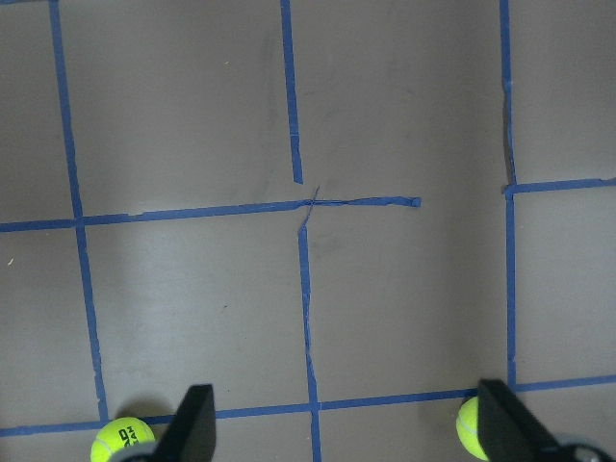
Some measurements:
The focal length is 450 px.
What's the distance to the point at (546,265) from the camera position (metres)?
~0.518 metres
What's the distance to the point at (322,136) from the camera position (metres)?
~0.490 metres
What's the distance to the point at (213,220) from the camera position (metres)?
~0.496 metres
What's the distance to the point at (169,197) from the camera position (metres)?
~0.491 metres
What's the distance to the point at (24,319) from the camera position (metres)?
~0.500 metres
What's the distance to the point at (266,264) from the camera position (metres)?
~0.504 metres
